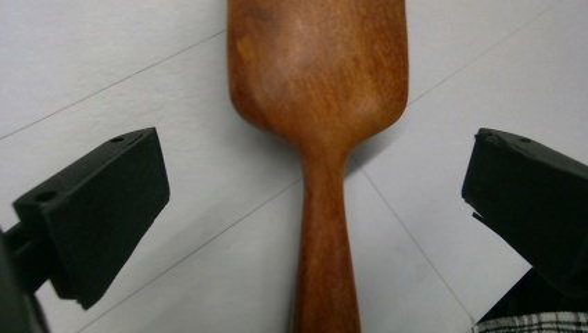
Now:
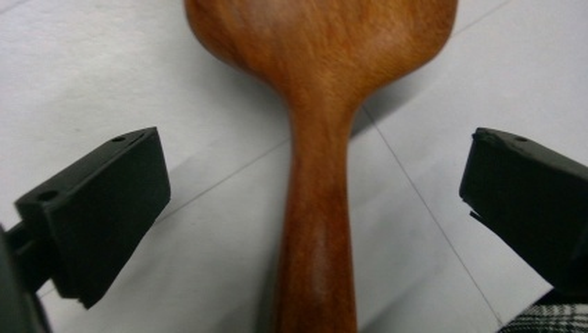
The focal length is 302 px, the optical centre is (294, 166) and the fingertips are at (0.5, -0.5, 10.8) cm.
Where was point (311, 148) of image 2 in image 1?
[319, 183]
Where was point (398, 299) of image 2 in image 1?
[388, 303]
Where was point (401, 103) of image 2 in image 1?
[378, 152]
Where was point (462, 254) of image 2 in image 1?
[436, 264]
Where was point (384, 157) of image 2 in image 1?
[369, 191]
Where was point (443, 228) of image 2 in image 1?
[419, 244]
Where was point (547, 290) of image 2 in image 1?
[506, 292]
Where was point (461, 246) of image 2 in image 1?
[435, 258]
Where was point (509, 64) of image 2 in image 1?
[454, 121]
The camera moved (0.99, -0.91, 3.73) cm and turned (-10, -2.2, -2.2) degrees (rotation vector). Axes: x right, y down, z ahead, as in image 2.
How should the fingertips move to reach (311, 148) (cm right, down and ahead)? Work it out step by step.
In image 1: (319, 183)
Lens distortion: small
Without the rotation = (319, 183) rotated by (10, 2.2, 2.2) degrees = (331, 131)
Disparity in x = 331 − 311 = 20 px
Pixels from centre = 331 − 294 = 37 px
Depth = (focal length × move right − pixels from centre × move ahead) ÷ disparity = (302 × 0.99 − 37 × 3.73) ÷ 20 = (298.98 − 138.01) ÷ 20 = 160.97 ÷ 20 = 8.0 cm
Right of the camera = (x − centre x) × depth ÷ focal length = (311 − 294) × 8.0 ÷ 302 = 0.5 cm
Down from the camera = (y − centre y) × depth ÷ focal length = (148 − 166) × 8.0 ÷ 302 = -0.5 cm
Offset = (right, down, depth) − fingertips = (0.5, -0.5, 8.0) − (0.5, -0.5, 10.8) = (0.0, 0.0, -2.8) cm
Between the fingers? maybe
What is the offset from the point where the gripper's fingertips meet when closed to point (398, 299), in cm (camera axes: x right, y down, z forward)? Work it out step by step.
In image 1: (388, 303)
Lens distortion: small
Without the rotation = (388, 303) rotated by (10, 2.2, 2.2) degrees = (391, 248)
Disparity in y = 248 − 299 = -51 px
Pixels from centre = 248 − 166 = 82 px
Depth = (focal length × move down − pixels from centre × move ahead) ÷ disparity = (302 × (-0.91) − 82 × 3.73) ÷ (-51) = (-274.82 − 305.86) ÷ (-51) = -580.68 ÷ (-51) = 11.4 cm
Right of the camera = (x − centre x) × depth ÷ focal length = (398 − 294) × 11.4 ÷ 302 = 3.9 cm
Down from the camera = (y − centre y) × depth ÷ focal length = (299 − 166) × 11.4 ÷ 302 = 5.0 cm
Offset = (right, down, depth) − fingertips = (3.9, 5.0, 11.4) − (0.5, -0.5, 10.8) = (3.4, 5.5, 0.6) cm
Between the fingers? no
